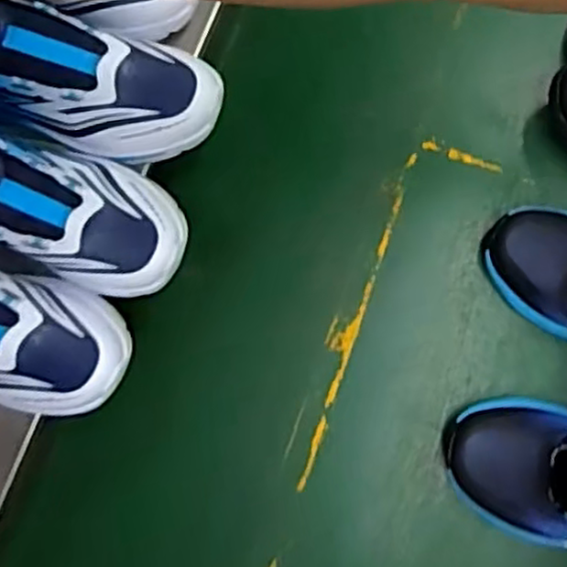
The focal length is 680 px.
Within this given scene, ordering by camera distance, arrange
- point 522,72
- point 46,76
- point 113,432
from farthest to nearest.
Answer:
point 113,432
point 522,72
point 46,76

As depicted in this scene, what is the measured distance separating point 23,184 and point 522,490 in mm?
413

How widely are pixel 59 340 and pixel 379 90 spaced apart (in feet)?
1.10

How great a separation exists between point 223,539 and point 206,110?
33.9 cm

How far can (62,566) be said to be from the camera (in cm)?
61.0

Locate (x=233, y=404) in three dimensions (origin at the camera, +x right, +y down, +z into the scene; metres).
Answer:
(-0.036, 0.099, 0.633)

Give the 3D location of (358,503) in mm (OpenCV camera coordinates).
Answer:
(66, 170, 574)

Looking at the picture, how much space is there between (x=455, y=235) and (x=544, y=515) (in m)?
0.22

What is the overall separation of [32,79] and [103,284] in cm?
15.7

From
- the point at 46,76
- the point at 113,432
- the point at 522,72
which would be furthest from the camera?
the point at 113,432

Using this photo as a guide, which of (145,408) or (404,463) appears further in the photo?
(145,408)

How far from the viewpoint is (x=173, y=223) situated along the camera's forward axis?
0.55 metres

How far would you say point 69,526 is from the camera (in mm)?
618

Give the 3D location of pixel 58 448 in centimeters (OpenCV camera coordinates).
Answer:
(-17.2, 12.6, 63.3)

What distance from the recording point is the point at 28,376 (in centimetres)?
53.8

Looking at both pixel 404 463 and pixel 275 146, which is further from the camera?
pixel 275 146

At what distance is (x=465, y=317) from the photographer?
562 mm

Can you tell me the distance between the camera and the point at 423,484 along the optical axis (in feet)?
1.83

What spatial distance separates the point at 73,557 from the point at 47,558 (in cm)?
1.9

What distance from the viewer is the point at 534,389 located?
54.8 centimetres

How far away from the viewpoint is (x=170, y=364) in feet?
2.12

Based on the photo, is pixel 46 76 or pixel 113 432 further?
pixel 113 432

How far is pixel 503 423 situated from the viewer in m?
0.51
